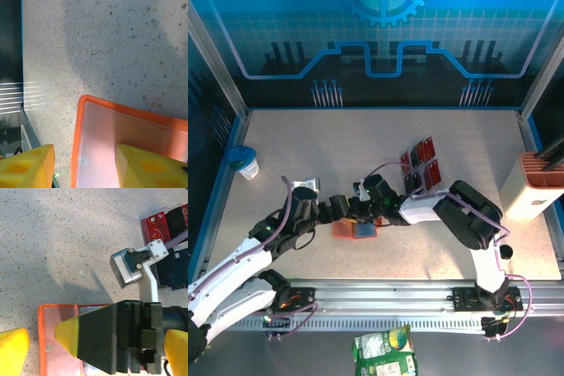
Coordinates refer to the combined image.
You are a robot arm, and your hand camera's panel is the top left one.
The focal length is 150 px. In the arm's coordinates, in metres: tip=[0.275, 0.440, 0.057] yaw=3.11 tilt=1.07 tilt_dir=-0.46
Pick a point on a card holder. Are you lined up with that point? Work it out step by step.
Card holder: at (121, 129)
Going straight down, the gripper lands at: (101, 147)
Gap right in the picture ~ 0.013 m
Gap up in the picture ~ 0.014 m
Picture right, in the arm's axes = (cos(yaw), sin(yaw)) = (cos(3.11), sin(3.11)) = (-1.000, 0.032)
Picture up, in the arm's axes = (-sin(yaw), cos(yaw)) = (-0.032, -1.000)
Move = gap right * picture right + gap up * picture up = 0.013 * (-1.000, 0.032) + 0.014 * (-0.032, -1.000) = (-0.013, -0.014) m
Target = tip + move = (0.275, 0.440) + (-0.013, -0.014) = (0.262, 0.426) m
Length of the move = sqrt((-0.013)**2 + (-0.014)**2) = 0.019 m
Lined up (within 0.02 m)? 0.019 < 0.02, so yes
